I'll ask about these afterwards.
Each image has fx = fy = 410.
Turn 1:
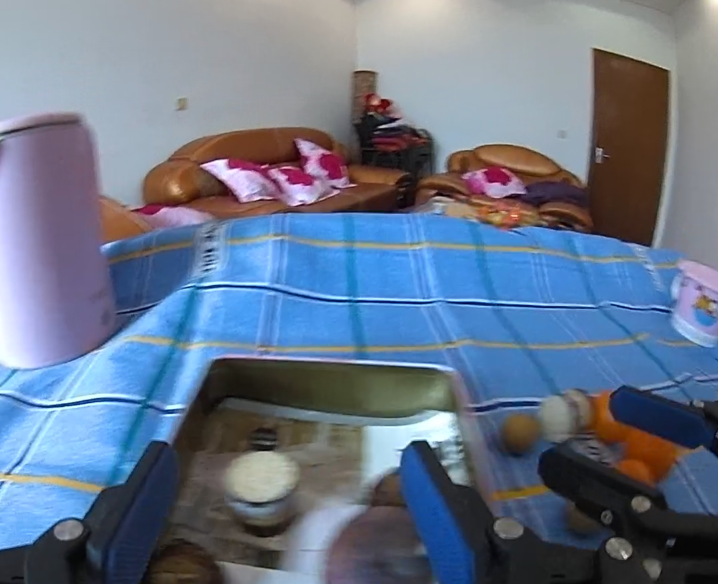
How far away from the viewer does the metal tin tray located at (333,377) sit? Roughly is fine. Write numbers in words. Twenty-four centimetres.
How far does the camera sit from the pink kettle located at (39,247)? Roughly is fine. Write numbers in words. Twenty-five centimetres.
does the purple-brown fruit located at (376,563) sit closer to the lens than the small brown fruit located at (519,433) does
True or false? True.
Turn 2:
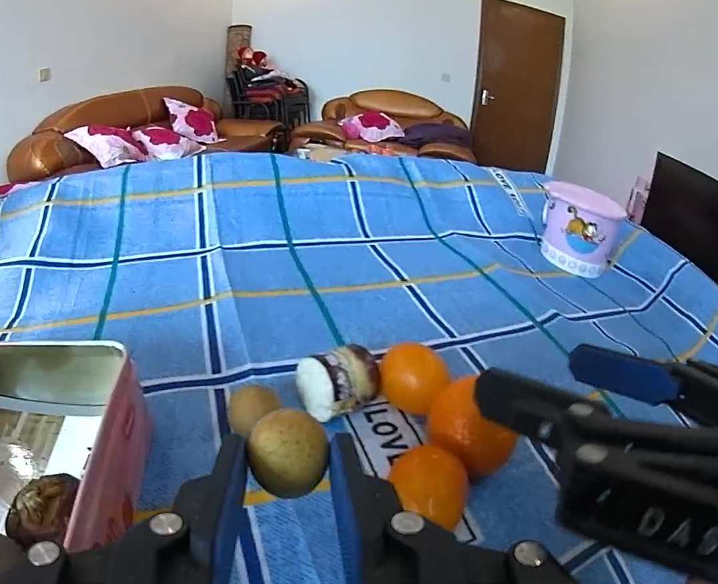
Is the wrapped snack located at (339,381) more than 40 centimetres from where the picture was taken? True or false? False.
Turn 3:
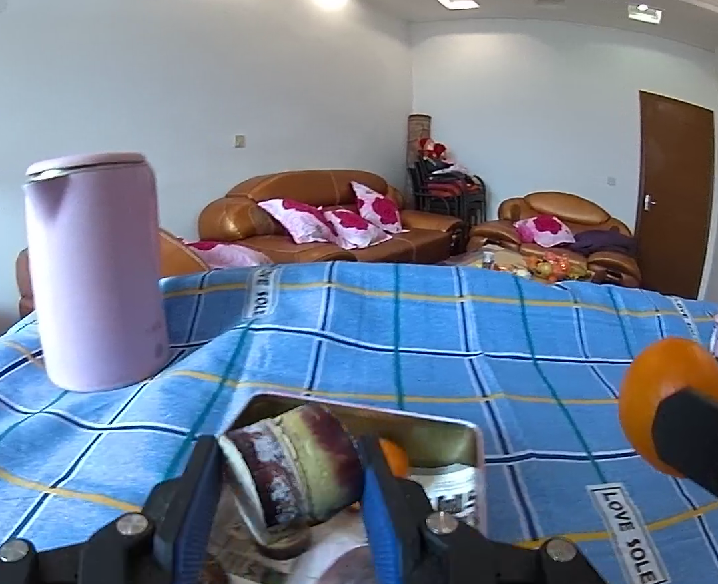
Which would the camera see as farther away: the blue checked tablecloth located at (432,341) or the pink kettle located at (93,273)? The blue checked tablecloth.
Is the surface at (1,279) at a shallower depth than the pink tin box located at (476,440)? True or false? False.
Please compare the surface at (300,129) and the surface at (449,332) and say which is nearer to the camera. The surface at (449,332).
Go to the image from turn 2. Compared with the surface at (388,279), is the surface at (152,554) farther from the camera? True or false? False.
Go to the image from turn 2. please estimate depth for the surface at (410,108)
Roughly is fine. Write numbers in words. Three hundred fifty-six centimetres.
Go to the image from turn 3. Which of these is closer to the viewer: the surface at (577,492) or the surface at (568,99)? The surface at (577,492).
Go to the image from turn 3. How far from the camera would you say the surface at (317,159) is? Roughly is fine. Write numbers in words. Three hundred thirty-two centimetres.
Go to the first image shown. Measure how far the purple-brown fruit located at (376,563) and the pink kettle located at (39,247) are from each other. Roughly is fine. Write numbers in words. Thirty-two centimetres.
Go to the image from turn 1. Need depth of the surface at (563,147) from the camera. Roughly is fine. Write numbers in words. Three hundred sixty-six centimetres.
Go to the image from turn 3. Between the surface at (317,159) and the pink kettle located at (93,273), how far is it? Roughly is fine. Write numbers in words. Three hundred twenty-two centimetres.
